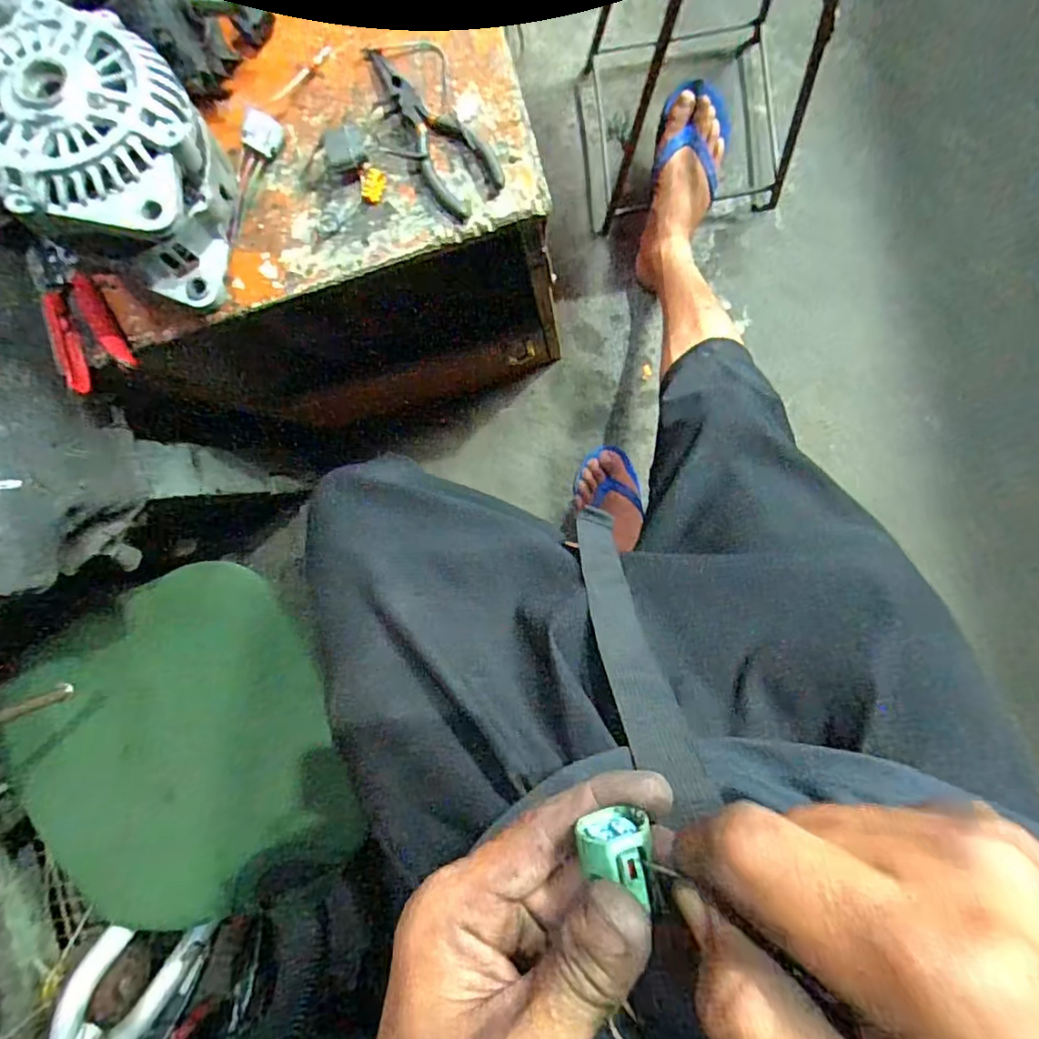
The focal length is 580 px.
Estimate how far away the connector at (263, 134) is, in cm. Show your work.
Edges: (241, 124), (284, 144)
Physical size parallel to the image plane: about 3.7 cm
Size in the image = sqrt((284 - 241)^2 + (144 - 124)^2) = 47 px
Depth = focal length * physical size / size in the image = 580 * 3.7 / 47 = 45.7 cm
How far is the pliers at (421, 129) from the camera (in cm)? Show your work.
Edges: (364, 52), (493, 196)
Physical size parallel to the image plane: about 14.9 cm
Size in the image = sqrt((493 - 364)^2 + (196 - 52)^2) = 193 px
Depth = focal length * physical size / size in the image = 580 * 14.9 / 193 = 44.8 cm
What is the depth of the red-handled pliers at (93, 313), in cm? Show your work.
Edges: (26, 256), (92, 382)
Physical size parallel to the image plane: about 11.9 cm
Size in the image = sqrt((92 - 26)^2 + (382 - 256)^2) = 142 px
Depth = focal length * physical size / size in the image = 580 * 11.9 / 142 = 48.6 cm
